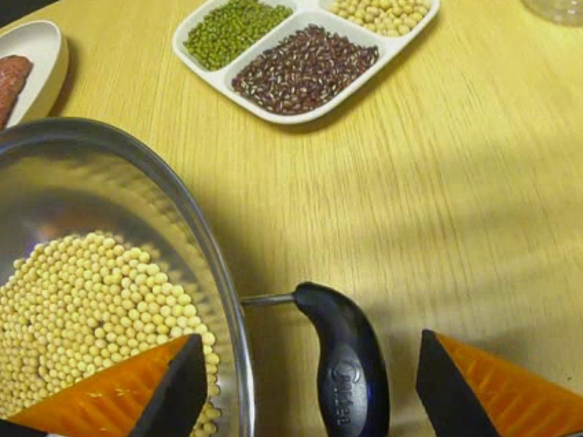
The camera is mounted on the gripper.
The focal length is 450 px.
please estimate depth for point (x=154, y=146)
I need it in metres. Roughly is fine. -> It's 0.28 metres away.
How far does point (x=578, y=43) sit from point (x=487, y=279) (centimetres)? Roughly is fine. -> They're about 19 centimetres apart.
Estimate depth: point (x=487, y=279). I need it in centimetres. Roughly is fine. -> Point (x=487, y=279) sits about 18 centimetres away.
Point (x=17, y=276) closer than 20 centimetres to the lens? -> no
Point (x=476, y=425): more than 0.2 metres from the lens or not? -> no
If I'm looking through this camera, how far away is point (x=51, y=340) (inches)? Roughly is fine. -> Close to 9 inches.
